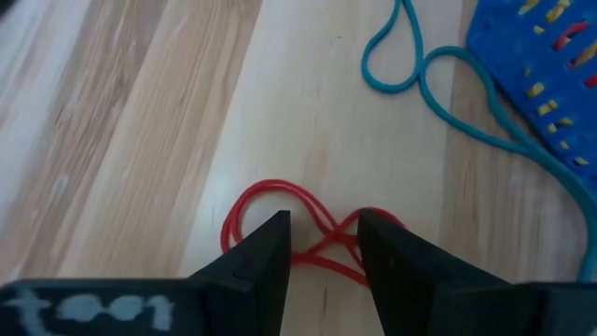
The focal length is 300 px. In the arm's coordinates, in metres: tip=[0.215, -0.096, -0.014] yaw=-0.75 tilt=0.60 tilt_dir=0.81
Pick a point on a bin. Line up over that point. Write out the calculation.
Bin: at (541, 56)
Spot straight below the gripper: (328, 224)
Gap right in the image ~ 0.065 m
Gap up in the image ~ 0.048 m
Image right, in the arm's axes = (cos(yaw), sin(yaw)) = (cos(-0.75), sin(-0.75)) = (0.732, -0.682)
Image up, in the arm's axes = (-sin(yaw), cos(yaw)) = (0.682, 0.732)
Move = gap right * image right + gap up * image up = 0.065 * (0.732, -0.682) + 0.048 * (0.682, 0.732) = (0.080, -0.009) m
New position = tip + move = (0.215, -0.096) + (0.080, -0.009) = (0.295, -0.105) m
Length of the move = sqrt(0.080**2 + (-0.009)**2) = 0.081 m
Lined up before moving (within 0.02 m)? 0.081 >= 0.02, so no
